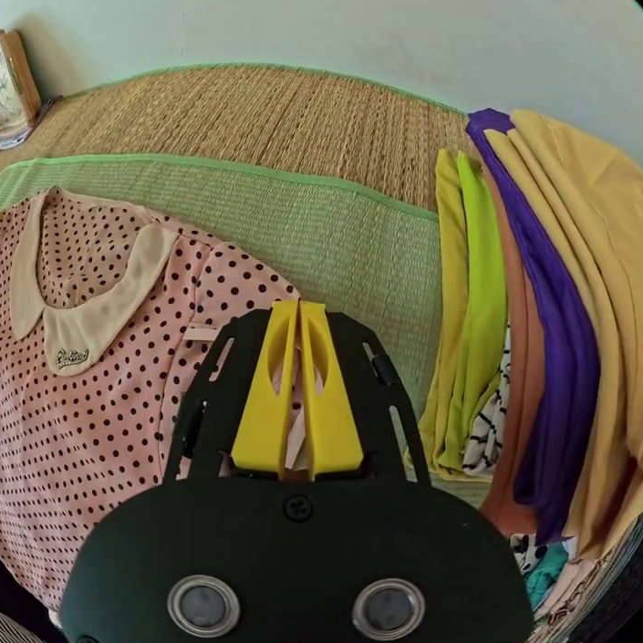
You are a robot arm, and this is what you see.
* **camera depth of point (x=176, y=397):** 7.0 in
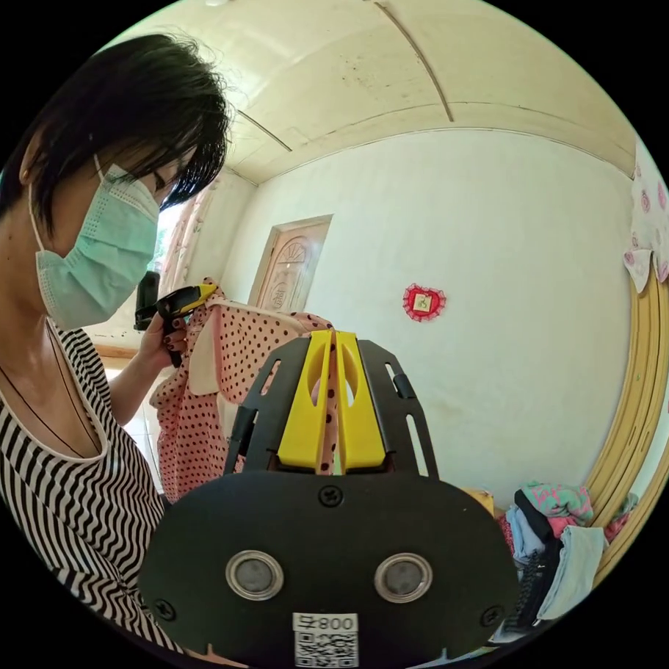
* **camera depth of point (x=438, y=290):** 48.3 in
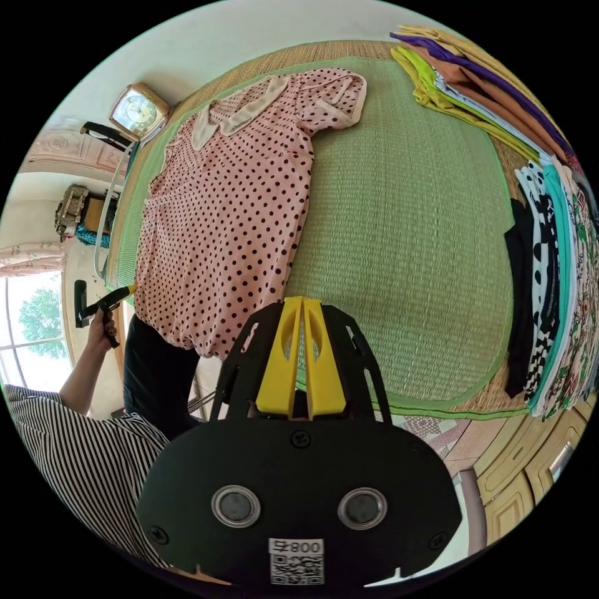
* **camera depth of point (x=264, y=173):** 7.8 in
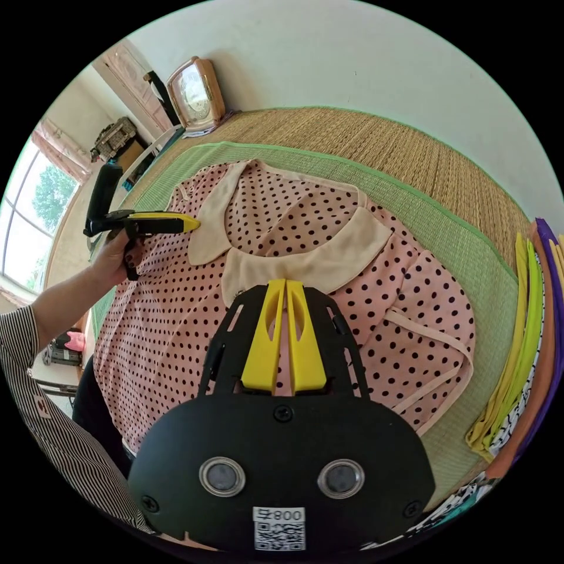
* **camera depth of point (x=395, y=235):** 5.5 in
